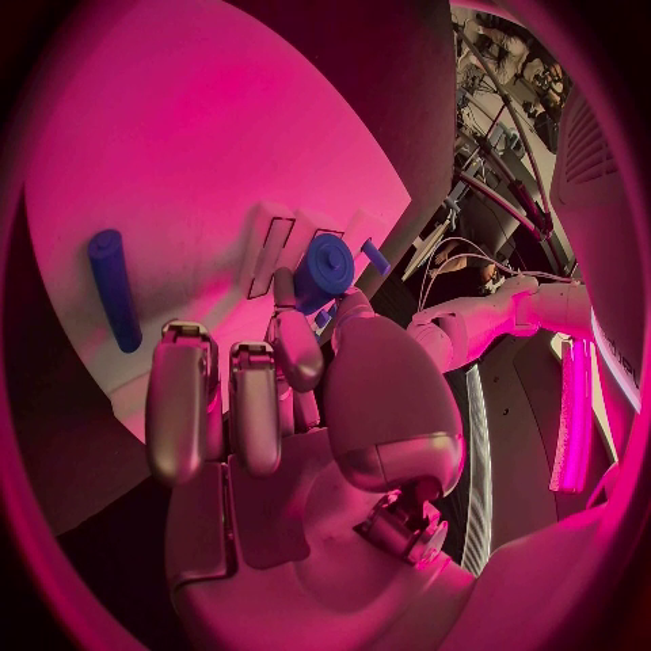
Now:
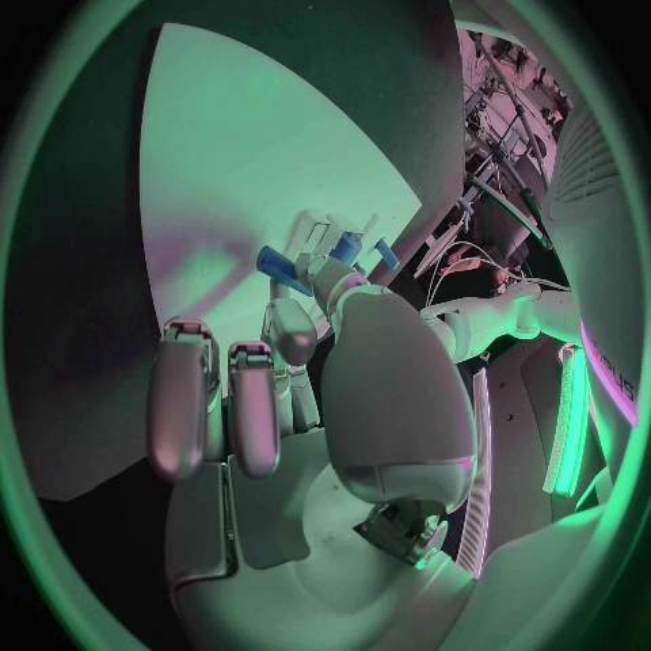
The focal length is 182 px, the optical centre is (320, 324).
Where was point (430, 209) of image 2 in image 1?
[419, 206]
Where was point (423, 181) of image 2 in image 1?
[414, 172]
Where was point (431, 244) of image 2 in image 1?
[419, 246]
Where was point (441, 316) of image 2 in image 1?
[435, 321]
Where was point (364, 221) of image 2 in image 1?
[346, 218]
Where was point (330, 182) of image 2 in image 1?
[296, 162]
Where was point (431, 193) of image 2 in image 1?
[422, 187]
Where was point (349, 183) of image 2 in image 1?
[324, 166]
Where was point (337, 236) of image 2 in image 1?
[310, 236]
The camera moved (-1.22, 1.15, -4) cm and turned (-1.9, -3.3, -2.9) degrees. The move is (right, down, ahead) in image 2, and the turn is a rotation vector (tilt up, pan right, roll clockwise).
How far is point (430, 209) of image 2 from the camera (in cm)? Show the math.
Same point in image 1: (419, 206)
Lens distortion: too large to triangulate
Estimated depth ≈ 36.3 cm
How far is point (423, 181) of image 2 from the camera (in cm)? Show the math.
Same point in image 1: (414, 172)
Lens distortion: too large to triangulate
Estimated depth ≈ 23.3 cm
